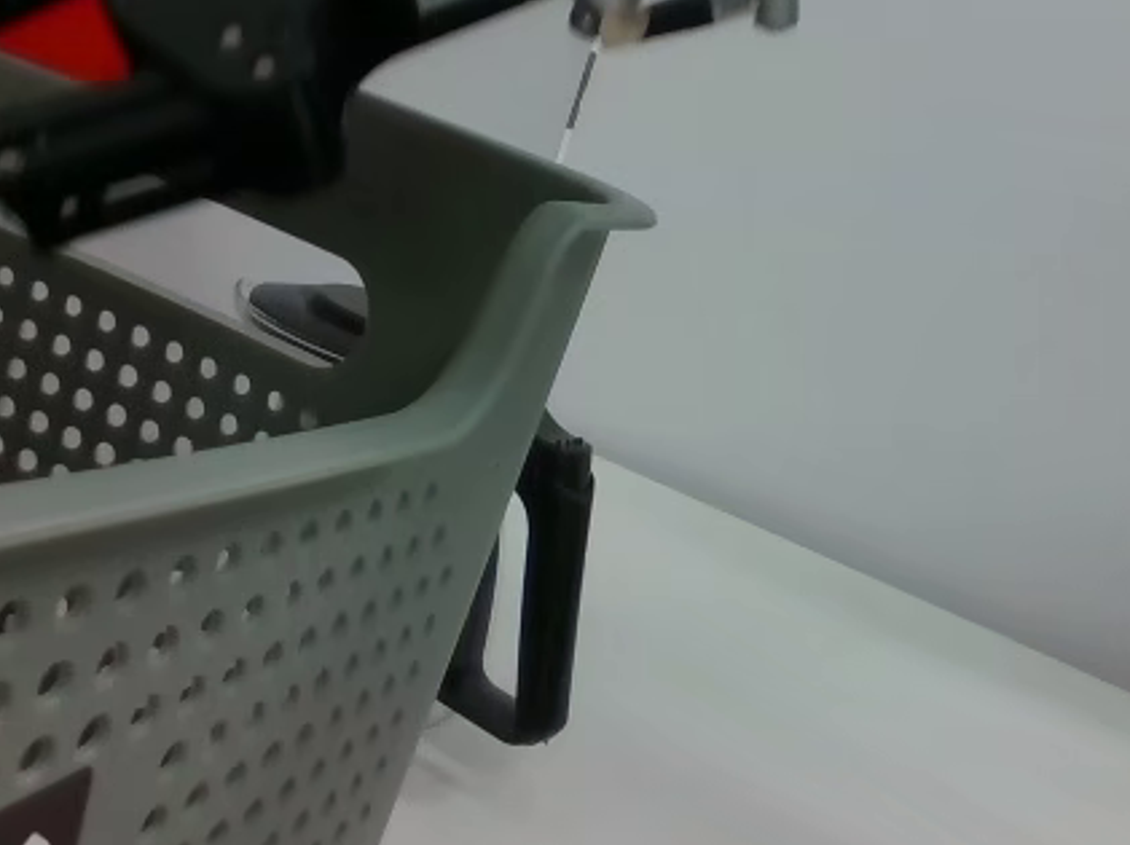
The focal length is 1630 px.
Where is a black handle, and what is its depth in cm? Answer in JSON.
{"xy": [543, 607], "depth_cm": 47.0}
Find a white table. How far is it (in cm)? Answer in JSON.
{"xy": [967, 814], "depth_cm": 59.9}
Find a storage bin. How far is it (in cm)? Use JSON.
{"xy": [165, 653], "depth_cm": 22.0}
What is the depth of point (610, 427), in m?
0.908
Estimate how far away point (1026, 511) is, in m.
0.838
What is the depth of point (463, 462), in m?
0.290
